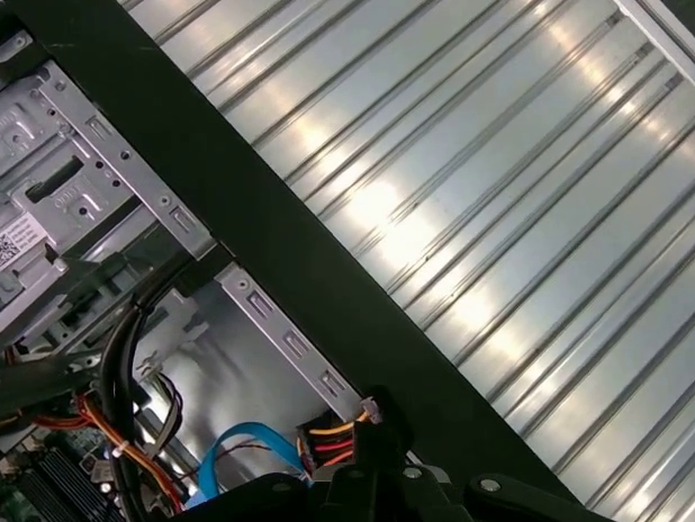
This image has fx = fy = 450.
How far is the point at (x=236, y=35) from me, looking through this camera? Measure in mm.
~379 mm

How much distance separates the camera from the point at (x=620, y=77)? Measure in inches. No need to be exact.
~16 in

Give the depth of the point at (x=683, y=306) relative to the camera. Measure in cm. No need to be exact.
~38 cm

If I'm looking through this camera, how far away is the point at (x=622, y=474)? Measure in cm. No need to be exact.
~36 cm

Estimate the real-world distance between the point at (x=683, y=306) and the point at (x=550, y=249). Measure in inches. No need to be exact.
~5 in

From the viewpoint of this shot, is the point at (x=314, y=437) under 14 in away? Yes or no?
yes

